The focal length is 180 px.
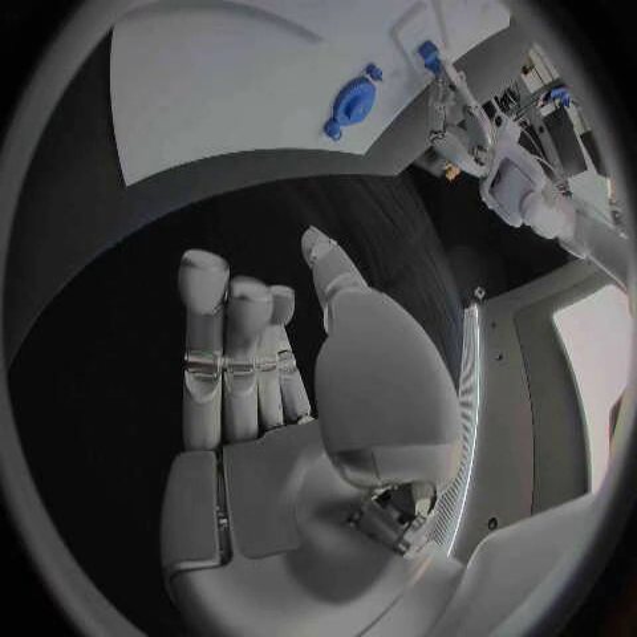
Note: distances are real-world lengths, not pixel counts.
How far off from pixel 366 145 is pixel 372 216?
857 millimetres

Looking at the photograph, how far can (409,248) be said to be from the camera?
4.179 ft

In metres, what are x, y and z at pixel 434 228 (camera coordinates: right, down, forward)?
(1.379, -0.810, 1.667)

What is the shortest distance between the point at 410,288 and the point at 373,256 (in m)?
0.427

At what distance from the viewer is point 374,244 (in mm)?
1053

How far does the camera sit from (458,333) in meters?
1.779

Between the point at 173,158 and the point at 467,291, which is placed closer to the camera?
the point at 173,158

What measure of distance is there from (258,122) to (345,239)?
2.795 ft

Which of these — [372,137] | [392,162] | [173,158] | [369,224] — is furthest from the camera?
[369,224]

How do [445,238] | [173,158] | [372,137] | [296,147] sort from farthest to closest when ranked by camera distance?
1. [445,238]
2. [372,137]
3. [296,147]
4. [173,158]

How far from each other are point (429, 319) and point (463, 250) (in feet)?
3.823

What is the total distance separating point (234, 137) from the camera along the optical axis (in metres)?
0.133

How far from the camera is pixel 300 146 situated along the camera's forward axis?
0.672 feet

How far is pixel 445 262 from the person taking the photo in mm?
1724

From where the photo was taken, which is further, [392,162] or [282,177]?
[392,162]

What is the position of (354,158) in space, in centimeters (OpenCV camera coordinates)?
(9.1, -27.5, 32.3)

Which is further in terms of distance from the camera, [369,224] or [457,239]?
[457,239]

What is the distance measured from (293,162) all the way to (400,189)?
153.4 centimetres

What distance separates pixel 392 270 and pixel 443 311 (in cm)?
93.1

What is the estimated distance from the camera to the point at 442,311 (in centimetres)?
152.6

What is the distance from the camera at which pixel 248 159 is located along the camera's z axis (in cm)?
17.7

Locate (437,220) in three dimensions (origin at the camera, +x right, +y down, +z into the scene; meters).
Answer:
(1.466, -0.918, 1.702)

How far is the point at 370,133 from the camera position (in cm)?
26.0
